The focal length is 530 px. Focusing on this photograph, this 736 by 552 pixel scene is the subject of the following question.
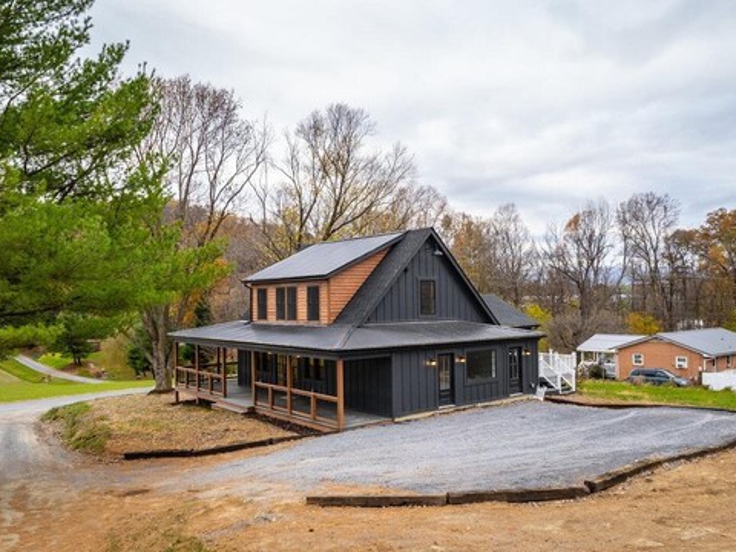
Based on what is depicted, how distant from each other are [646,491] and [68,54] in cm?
1299

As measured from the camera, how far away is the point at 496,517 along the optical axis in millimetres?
6849

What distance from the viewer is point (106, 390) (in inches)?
1268

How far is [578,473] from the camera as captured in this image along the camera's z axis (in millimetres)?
8810

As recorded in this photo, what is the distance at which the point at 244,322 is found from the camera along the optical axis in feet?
75.6

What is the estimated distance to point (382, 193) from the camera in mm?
34078

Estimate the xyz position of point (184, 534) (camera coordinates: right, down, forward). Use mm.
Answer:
(-2433, 3425, 7015)

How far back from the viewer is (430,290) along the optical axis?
19.8m

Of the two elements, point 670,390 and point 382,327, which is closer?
point 382,327

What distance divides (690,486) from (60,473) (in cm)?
1420

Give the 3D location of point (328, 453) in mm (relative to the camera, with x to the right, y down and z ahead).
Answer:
(-900, 4033, 12157)

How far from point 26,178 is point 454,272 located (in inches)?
568

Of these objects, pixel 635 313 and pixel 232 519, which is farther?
pixel 635 313

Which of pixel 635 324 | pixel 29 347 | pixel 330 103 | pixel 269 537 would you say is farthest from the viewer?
pixel 635 324

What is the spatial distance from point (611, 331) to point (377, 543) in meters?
46.6

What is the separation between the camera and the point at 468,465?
9901 mm

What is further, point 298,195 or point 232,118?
point 298,195

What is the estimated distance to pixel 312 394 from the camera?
15611 mm

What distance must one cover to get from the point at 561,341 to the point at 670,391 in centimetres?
1568

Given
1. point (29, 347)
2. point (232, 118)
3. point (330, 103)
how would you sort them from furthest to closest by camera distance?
point (330, 103) > point (232, 118) > point (29, 347)

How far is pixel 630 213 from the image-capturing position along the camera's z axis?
53.0 m

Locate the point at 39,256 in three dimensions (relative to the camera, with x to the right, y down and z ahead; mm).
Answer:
(-5505, -320, 8772)

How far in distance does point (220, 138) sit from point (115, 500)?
65.6ft
